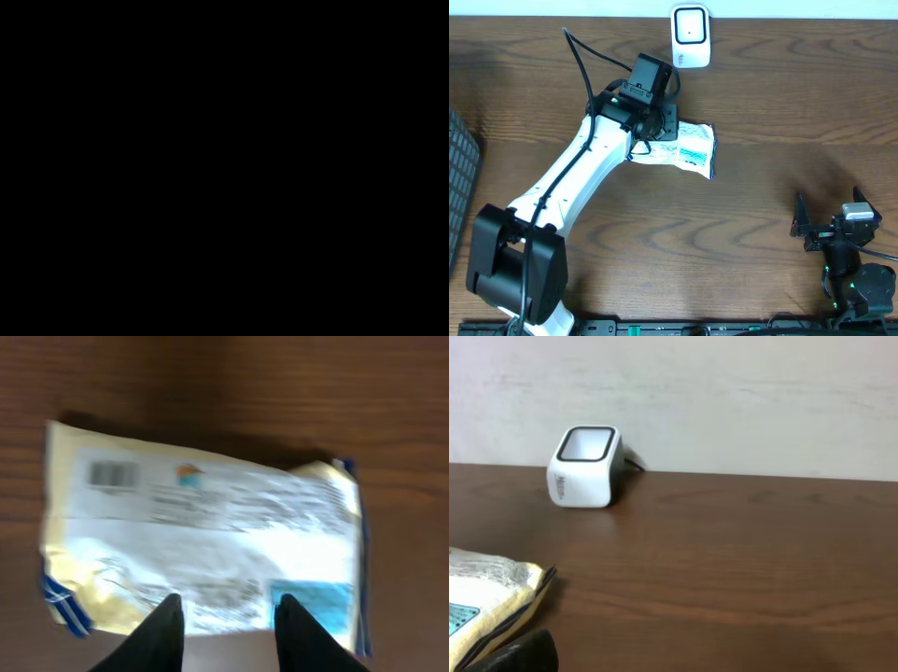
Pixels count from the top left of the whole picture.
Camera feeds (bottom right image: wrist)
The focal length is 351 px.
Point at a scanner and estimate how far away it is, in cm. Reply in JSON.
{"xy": [585, 466], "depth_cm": 46.9}
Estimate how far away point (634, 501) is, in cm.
51.0
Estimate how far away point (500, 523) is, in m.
0.45
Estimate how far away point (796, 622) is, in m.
0.32
